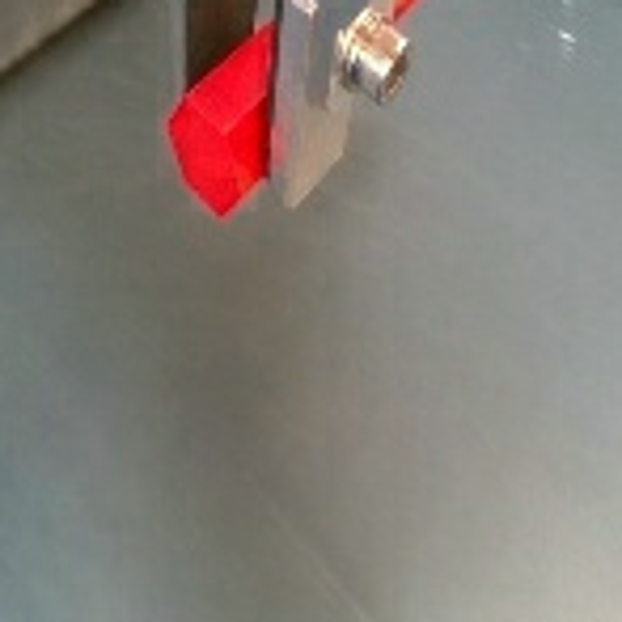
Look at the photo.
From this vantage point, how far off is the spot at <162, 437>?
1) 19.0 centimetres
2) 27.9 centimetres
1) 19.0 centimetres
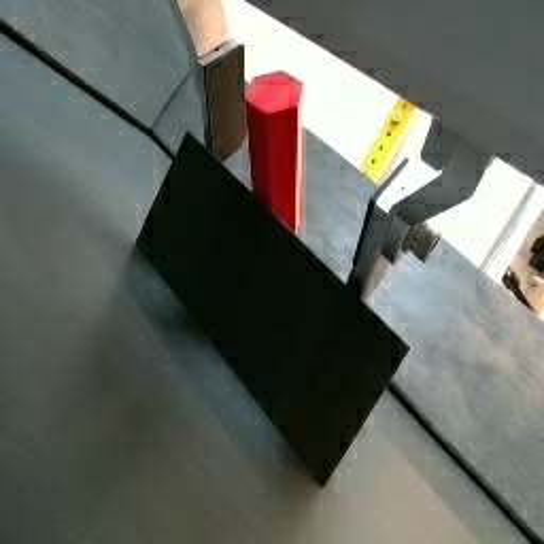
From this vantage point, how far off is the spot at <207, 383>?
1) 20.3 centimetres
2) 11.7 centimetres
2) 11.7 centimetres
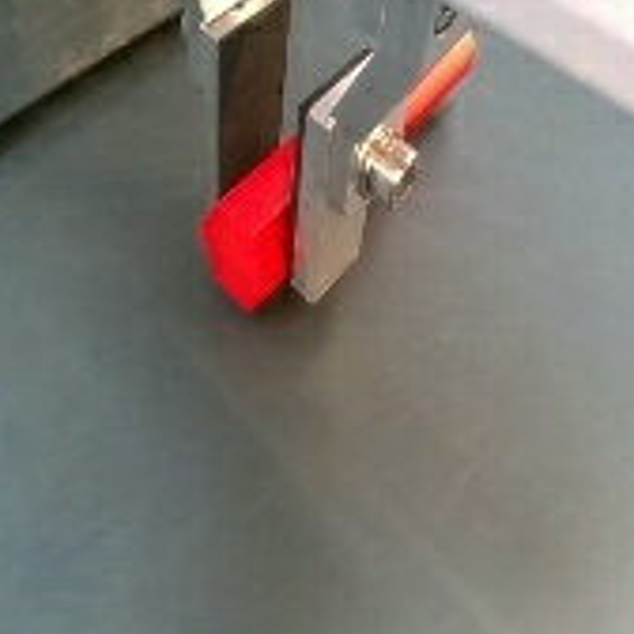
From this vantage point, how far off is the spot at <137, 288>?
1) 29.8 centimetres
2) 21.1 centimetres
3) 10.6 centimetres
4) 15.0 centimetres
4) 15.0 centimetres
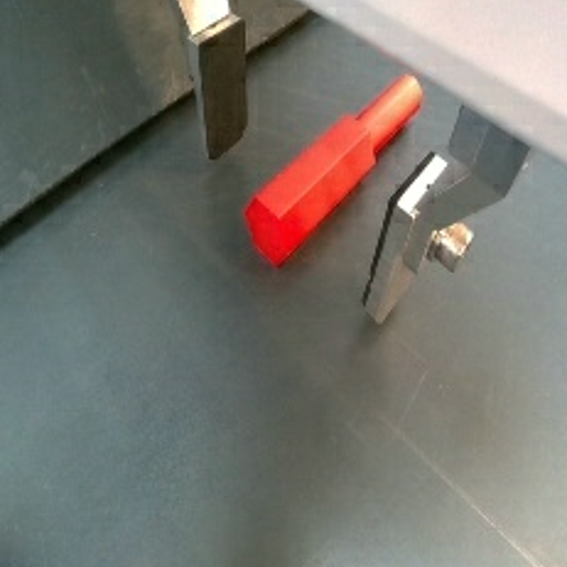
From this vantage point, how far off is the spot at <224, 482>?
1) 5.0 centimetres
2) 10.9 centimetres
2) 10.9 centimetres
